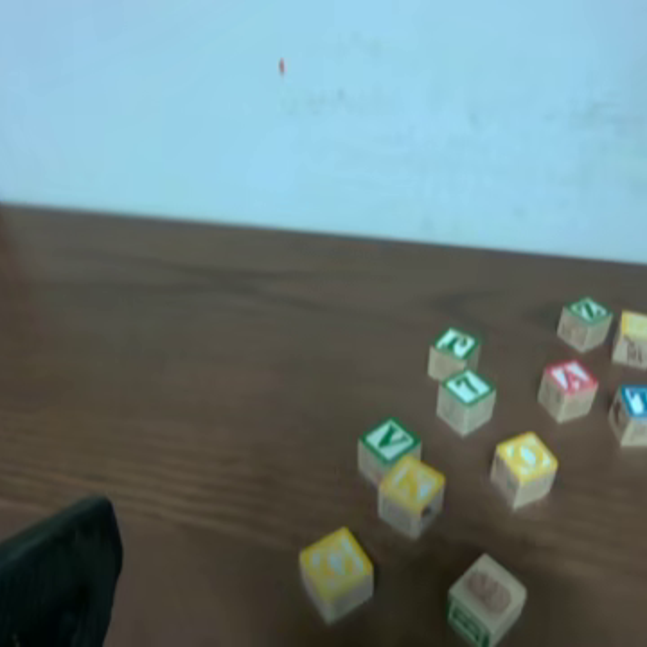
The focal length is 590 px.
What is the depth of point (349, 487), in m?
0.38
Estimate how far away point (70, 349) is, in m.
0.47
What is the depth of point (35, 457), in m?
0.39
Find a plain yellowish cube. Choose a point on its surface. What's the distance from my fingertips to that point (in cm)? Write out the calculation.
Where the fingertips would meet: pixel (390, 530), depth ≈ 9.5 cm
Plain yellowish cube: pixel (414, 482), depth ≈ 34.9 cm
Ahead = object depth - fingertip depth = 34.9 - 9.5 = 25.4 cm
Right of the fingertips ≈ 1.2 cm
Down from the fingertips ≈ 6.1 cm
Straight-line distance = √(ahead² + right² + down²) = √(25.4² + 1.2² + 6.1²) = 26.1 cm
